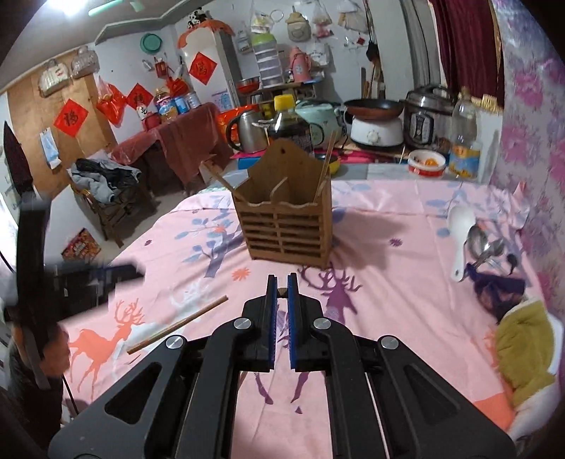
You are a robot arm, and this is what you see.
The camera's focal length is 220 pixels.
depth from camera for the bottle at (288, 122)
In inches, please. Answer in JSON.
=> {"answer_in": 12.7}
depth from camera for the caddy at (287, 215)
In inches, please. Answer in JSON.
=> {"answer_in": 12.6}
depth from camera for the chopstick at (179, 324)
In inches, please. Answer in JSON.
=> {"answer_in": 11.4}
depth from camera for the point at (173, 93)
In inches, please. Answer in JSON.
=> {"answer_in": 88.2}
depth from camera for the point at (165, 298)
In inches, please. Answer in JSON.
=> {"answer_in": 13.3}
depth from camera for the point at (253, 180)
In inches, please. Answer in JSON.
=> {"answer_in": 14.8}
